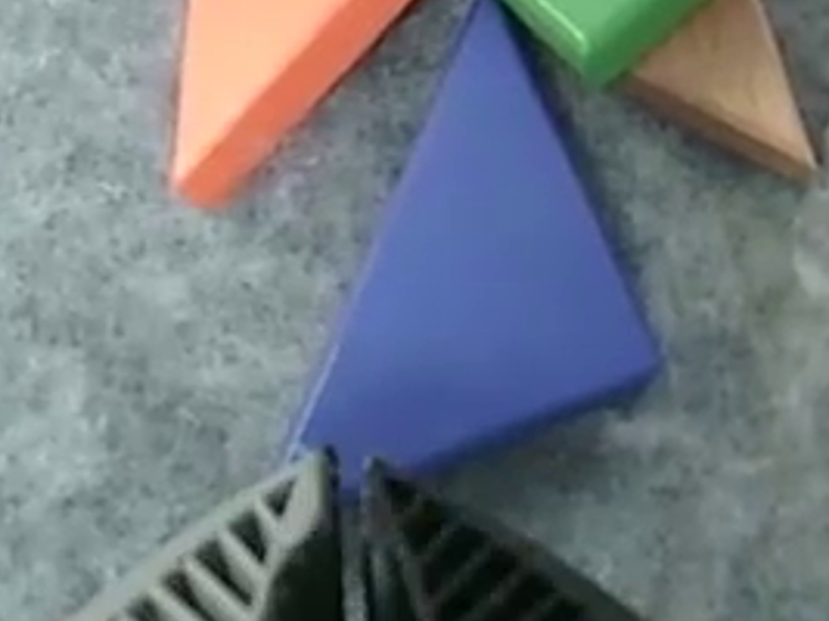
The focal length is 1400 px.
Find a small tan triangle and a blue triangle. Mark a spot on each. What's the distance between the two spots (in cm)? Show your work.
Small tan triangle: pixel (715, 76), depth ≈ 15.6 cm
Blue triangle: pixel (495, 324), depth ≈ 14.7 cm
Gap across the image ≈ 3.7 cm
Depth gap = 15.6 - 14.7 = 0.9 cm
Distance = √(gap across the image² + depth gap²) = √(3.7² + 0.9²) = 3.8 cm
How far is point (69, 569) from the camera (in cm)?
14.8
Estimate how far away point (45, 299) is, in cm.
15.4
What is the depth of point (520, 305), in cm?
14.7
